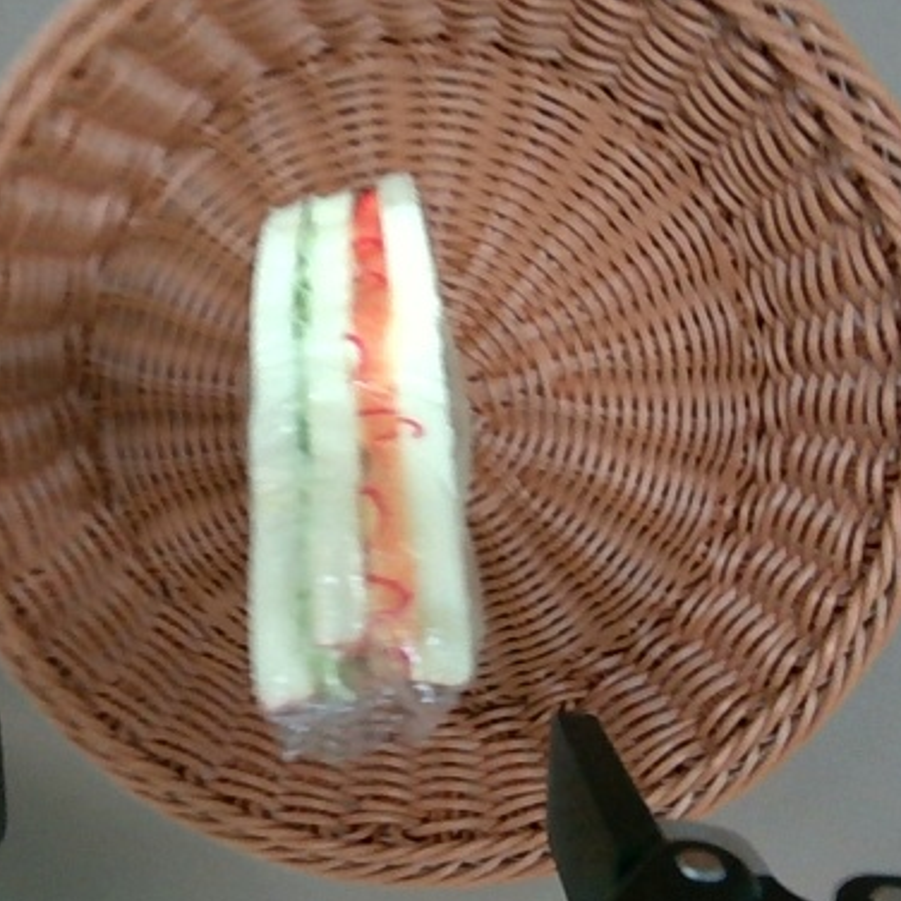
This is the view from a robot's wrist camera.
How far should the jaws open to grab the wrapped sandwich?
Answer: 4.9 centimetres.
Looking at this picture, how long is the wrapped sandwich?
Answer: 13.7 centimetres.
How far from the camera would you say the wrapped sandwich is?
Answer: 20.9 centimetres.
